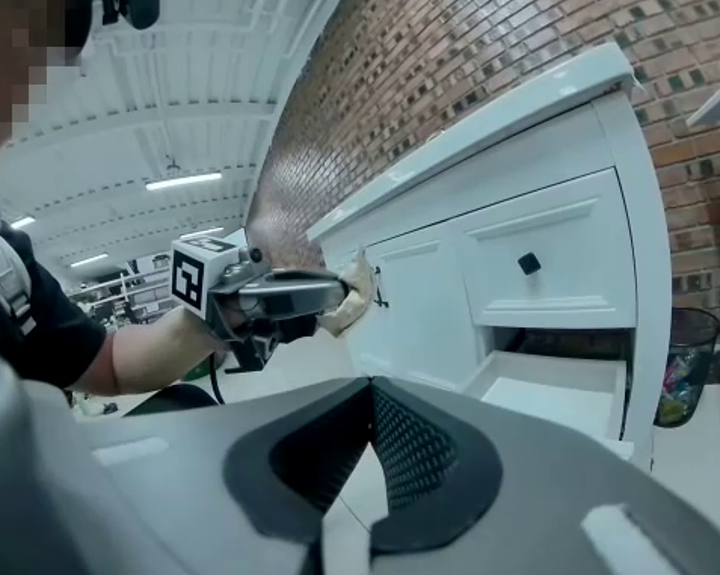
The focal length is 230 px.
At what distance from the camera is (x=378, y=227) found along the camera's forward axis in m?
0.609

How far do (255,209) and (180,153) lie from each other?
1.673m

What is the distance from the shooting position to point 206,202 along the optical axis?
398.0 cm

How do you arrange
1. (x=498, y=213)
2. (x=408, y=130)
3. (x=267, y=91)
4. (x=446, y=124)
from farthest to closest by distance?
(x=267, y=91)
(x=408, y=130)
(x=446, y=124)
(x=498, y=213)

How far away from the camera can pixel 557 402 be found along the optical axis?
300mm

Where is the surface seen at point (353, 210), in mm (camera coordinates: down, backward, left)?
(-220, -628, 18)

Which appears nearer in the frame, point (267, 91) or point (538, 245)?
point (538, 245)

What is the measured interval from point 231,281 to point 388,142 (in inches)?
46.56

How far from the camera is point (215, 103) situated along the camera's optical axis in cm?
210.3

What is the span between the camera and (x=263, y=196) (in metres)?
3.815

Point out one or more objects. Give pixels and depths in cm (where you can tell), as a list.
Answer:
- mesh bin (686, 368)
- packet (356, 290): 20.9 cm
- open drawer (550, 396): 32.0 cm

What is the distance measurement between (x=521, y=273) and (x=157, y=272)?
580.5 cm

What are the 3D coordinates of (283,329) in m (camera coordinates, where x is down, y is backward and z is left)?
(0.051, -0.267, 0.092)

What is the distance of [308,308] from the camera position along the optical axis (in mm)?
219

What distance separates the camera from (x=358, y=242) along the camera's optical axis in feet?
2.344

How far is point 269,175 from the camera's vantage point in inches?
125.59

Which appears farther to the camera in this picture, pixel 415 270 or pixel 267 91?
pixel 267 91

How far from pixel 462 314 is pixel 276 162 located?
124.67 inches
